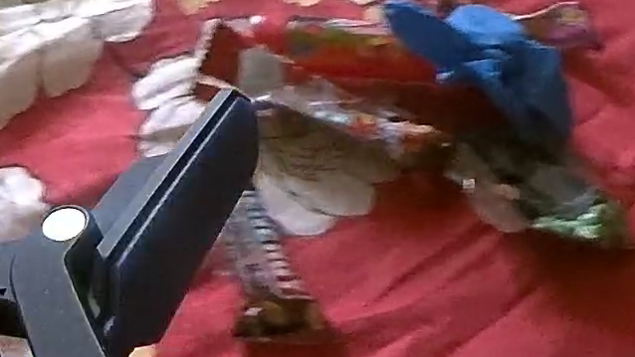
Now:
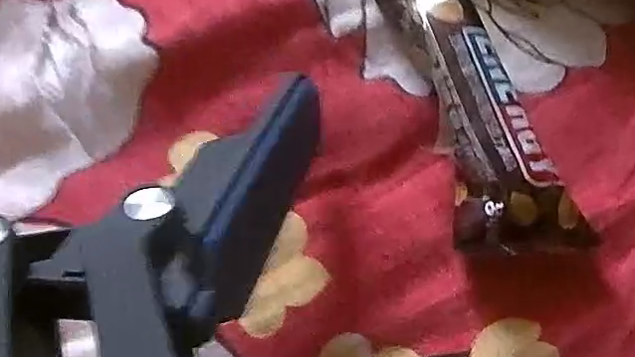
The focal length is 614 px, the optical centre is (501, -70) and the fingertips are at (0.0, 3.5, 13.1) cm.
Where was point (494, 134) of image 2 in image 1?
[252, 262]
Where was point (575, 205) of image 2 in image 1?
[323, 314]
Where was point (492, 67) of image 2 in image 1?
[256, 218]
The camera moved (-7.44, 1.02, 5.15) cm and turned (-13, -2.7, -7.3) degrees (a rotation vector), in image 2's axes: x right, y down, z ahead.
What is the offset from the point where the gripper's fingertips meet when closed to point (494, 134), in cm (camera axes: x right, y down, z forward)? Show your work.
In image 1: (252, 262)
Lens distortion: too large to triangulate
Depth by eye ≈ 12.3 cm
Right of the camera = (x - centre x) * depth / focal length = (494 - 501) * 12.3 / 614 = -0.1 cm
Down from the camera = (y - centre y) * depth / focal length = (134 - (-70)) * 12.3 / 614 = 4.1 cm
Offset = (right, down, depth) - fingertips = (-0.1, 4.1, 12.3) - (0.0, 3.5, 13.1) = (-0.1, 0.6, -0.8) cm
Would closing now pinch that exact spot? yes
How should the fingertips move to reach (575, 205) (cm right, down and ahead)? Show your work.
In image 1: (323, 314)
Lens distortion: too large to triangulate
Depth by eye ≈ 12.4 cm
Right of the camera ≈ 1.6 cm
Down from the camera ≈ 6.0 cm
Offset = (right, down, depth) - fingertips = (1.6, 6.0, 12.4) - (0.0, 3.5, 13.1) = (1.6, 2.5, -0.7) cm
Would closing now pinch that exact spot? no
